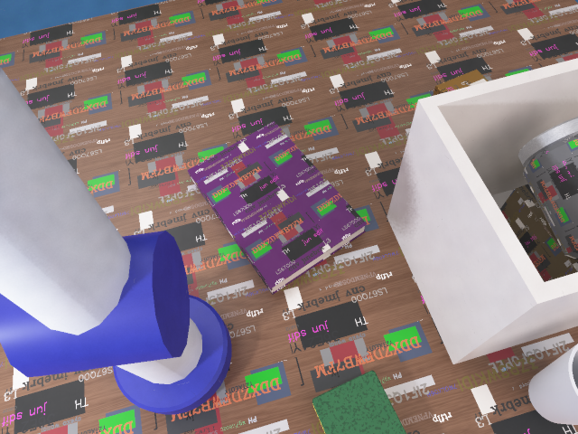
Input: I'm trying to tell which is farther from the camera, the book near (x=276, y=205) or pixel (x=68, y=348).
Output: the book near (x=276, y=205)
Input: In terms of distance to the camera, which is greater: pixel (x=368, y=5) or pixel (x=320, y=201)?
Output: pixel (x=368, y=5)
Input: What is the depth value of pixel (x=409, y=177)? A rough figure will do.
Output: 469 mm
